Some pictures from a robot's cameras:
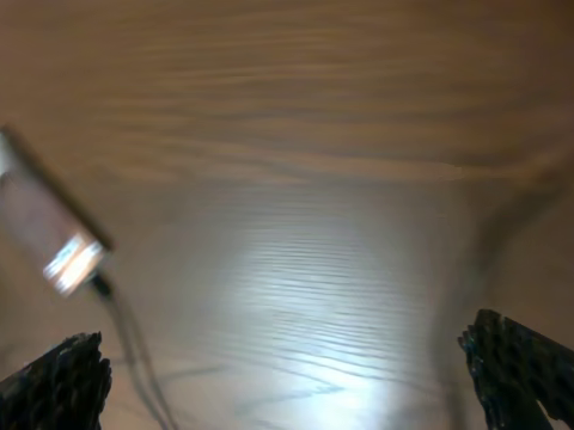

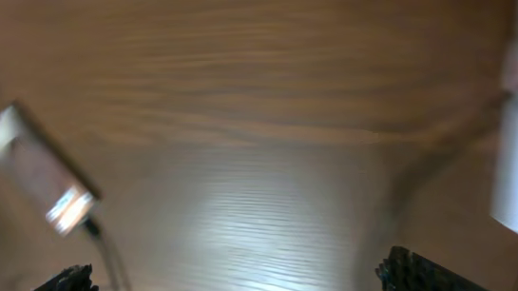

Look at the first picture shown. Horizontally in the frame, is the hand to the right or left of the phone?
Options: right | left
right

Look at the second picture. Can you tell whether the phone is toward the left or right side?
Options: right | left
left

